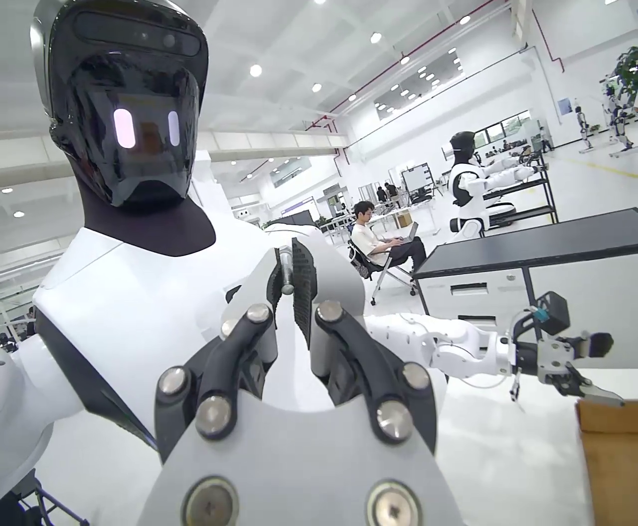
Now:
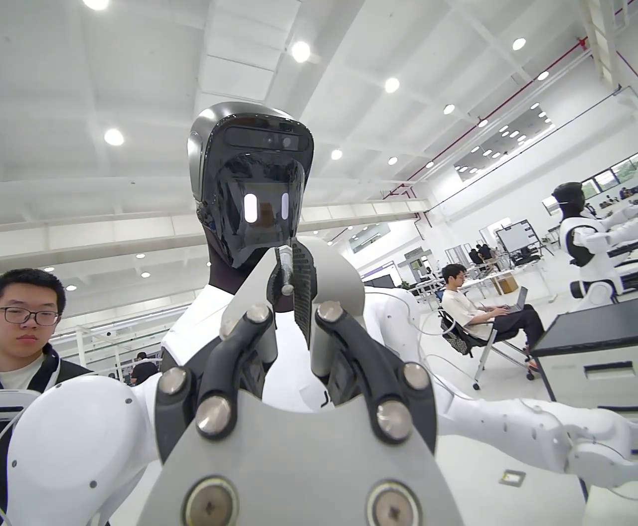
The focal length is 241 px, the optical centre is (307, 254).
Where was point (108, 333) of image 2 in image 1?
out of view
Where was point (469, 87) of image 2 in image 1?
[397, 16]
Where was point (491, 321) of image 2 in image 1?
[388, 250]
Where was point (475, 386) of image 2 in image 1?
[372, 302]
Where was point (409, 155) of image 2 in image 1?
[333, 84]
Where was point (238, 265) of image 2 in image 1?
[119, 203]
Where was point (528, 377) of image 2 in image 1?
[411, 293]
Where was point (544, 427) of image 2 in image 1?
[415, 334]
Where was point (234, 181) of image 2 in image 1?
[98, 90]
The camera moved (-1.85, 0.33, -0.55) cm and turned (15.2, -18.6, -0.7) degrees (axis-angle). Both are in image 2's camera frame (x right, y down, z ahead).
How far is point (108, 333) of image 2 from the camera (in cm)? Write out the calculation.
Match in image 1: out of view, so can't triangulate
Depth ≈ 556.1 cm
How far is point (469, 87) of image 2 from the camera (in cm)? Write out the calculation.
Match in image 1: (397, 16)
Lens distortion: too large to triangulate
Depth ≈ 474.3 cm
